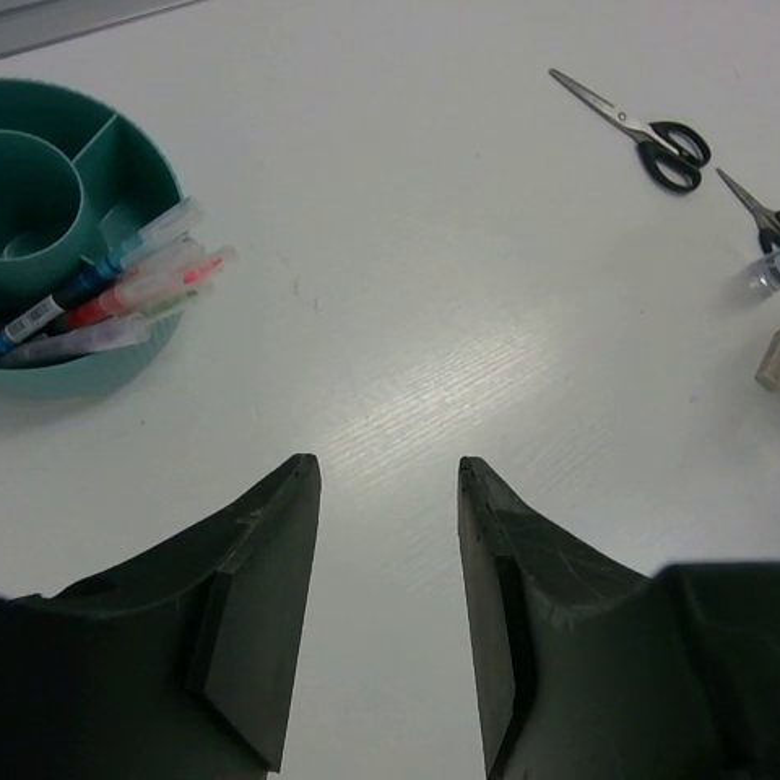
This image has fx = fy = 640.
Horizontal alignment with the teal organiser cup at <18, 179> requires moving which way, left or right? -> left
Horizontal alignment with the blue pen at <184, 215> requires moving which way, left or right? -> left
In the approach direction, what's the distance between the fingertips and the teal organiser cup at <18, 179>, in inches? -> 7.6 inches
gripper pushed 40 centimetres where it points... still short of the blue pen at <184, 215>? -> nope
